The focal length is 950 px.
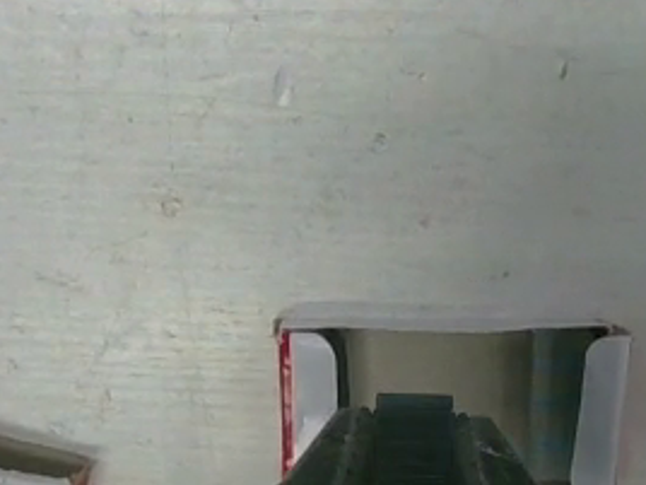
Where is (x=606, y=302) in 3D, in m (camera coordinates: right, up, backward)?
(0.058, -0.012, -0.189)

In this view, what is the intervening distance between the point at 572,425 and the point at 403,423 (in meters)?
0.07

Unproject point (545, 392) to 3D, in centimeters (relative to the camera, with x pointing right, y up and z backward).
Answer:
(4.6, -3.1, -19.1)

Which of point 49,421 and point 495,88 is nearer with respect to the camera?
point 495,88

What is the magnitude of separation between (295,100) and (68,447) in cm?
8.8

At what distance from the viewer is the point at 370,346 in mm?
195

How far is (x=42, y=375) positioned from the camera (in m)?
0.20

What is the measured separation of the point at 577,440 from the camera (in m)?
0.19

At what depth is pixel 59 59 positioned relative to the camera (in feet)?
0.62

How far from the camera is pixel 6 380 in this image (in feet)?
0.67

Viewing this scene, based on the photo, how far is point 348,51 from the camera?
18.5cm

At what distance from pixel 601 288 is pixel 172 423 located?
0.307 feet

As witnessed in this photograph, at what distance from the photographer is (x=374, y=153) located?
7.40 inches

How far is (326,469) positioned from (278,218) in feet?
0.28

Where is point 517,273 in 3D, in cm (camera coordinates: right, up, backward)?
(4.0, -0.6, -19.0)

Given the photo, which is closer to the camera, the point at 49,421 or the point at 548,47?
the point at 548,47

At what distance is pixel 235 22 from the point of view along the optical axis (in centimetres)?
18.6

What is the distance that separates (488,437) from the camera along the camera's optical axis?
0.13m

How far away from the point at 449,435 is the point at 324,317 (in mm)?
63

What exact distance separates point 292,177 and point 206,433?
0.188ft
